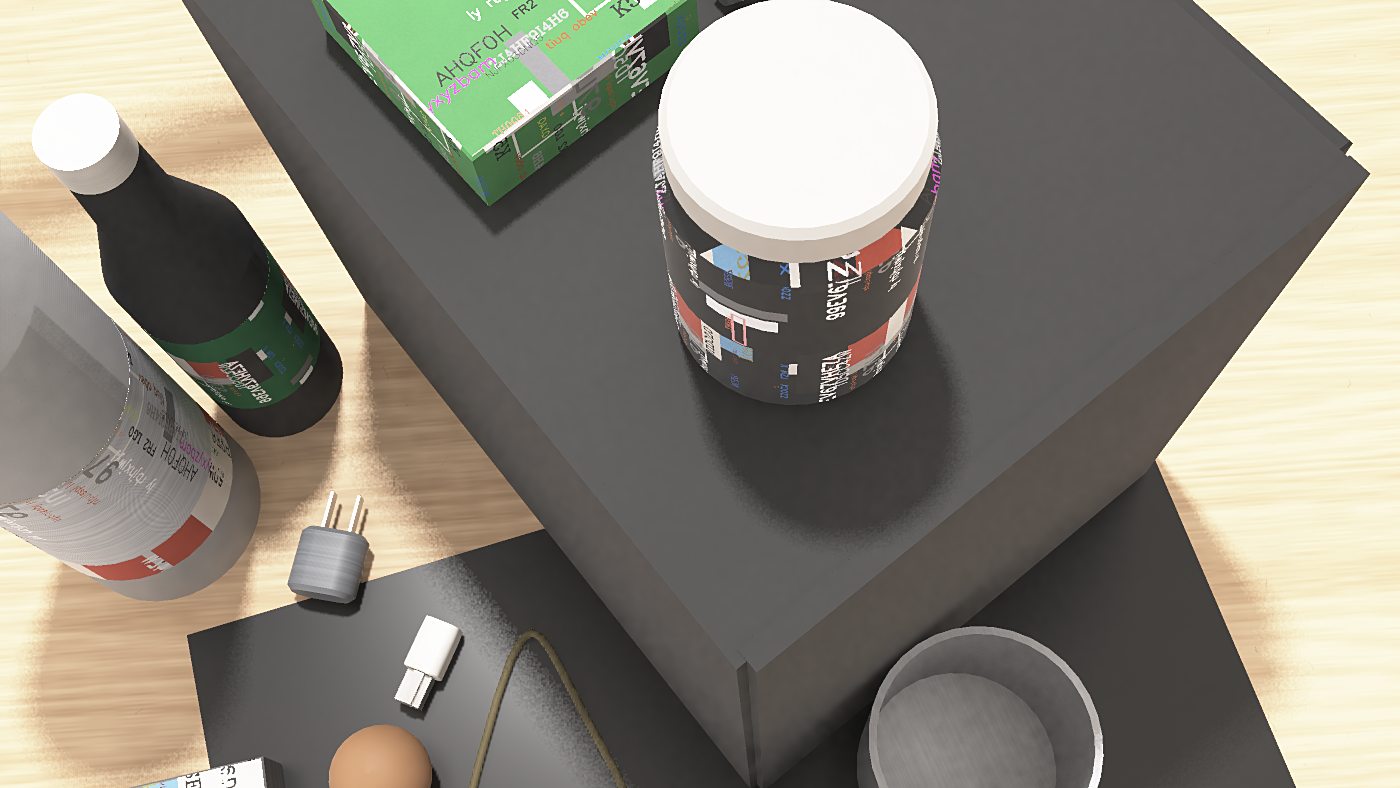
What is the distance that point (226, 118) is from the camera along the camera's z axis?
0.78 metres

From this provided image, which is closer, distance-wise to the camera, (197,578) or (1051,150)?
(1051,150)

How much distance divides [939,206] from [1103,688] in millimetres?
309

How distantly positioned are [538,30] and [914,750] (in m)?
0.36

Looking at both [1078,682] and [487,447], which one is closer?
[1078,682]

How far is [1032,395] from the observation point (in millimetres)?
414

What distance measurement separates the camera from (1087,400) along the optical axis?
412 millimetres

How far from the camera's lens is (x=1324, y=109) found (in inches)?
29.80

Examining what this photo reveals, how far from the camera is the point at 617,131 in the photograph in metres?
0.45

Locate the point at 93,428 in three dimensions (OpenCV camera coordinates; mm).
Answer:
(-218, 12, 544)

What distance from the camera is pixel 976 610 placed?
66.2 centimetres

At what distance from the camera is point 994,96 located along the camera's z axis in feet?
1.47

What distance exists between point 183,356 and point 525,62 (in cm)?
27.1

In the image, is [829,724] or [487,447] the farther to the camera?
[487,447]

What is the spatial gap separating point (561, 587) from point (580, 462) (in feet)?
0.93

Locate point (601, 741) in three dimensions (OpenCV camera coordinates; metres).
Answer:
(-0.043, 0.151, 0.659)

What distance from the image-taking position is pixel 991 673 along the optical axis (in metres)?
0.65
